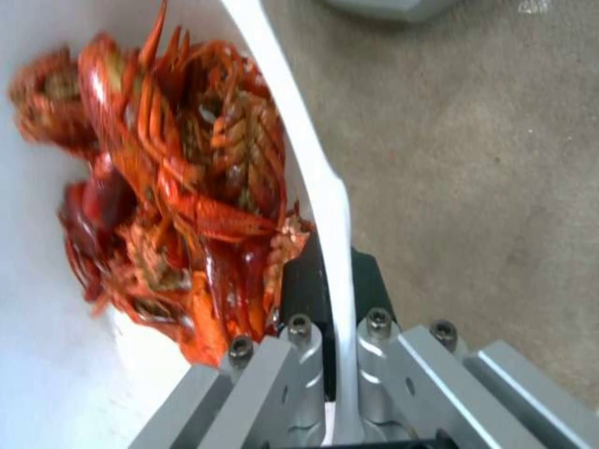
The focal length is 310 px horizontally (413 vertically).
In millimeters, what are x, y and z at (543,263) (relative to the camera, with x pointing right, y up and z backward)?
(470, -54, -580)

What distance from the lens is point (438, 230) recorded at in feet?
2.137

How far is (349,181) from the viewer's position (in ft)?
2.368

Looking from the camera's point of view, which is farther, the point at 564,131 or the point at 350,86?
the point at 350,86

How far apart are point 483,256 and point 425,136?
0.719ft

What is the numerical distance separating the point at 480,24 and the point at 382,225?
347mm

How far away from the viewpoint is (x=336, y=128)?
2.348 ft

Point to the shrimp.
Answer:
[180, 201]

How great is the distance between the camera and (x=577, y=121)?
1.720ft

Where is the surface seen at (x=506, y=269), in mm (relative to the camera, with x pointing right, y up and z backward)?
(418, -65, -606)

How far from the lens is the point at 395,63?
64.1 cm

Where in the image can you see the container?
(306, 155)

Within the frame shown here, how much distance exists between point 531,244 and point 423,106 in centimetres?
28.7

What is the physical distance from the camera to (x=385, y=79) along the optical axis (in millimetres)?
654

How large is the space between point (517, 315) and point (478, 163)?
0.804 ft

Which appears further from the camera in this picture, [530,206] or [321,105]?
[321,105]

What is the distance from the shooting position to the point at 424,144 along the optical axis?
63.9 cm

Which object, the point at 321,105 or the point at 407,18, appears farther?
the point at 321,105

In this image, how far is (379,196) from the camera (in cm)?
69.7
